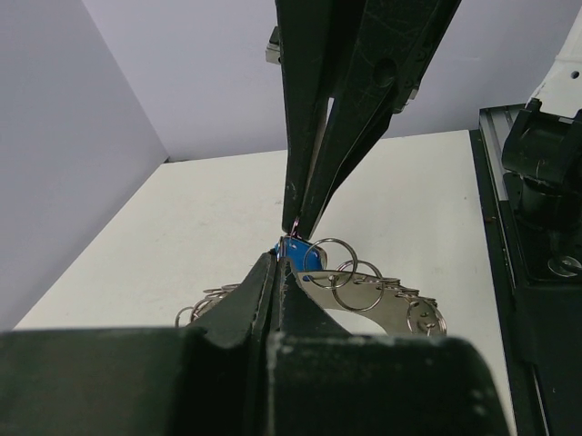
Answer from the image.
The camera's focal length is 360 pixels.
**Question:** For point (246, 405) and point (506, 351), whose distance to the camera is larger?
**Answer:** point (506, 351)

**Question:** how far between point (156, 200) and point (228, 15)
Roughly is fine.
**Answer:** 394 mm

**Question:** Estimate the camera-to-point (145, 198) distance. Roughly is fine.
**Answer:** 785 mm

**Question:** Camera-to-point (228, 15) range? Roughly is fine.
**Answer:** 670 mm

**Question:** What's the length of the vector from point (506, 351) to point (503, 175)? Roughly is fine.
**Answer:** 278 mm

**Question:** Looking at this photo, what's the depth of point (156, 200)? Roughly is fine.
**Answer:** 764 mm

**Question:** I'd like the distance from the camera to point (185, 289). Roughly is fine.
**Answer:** 532 mm

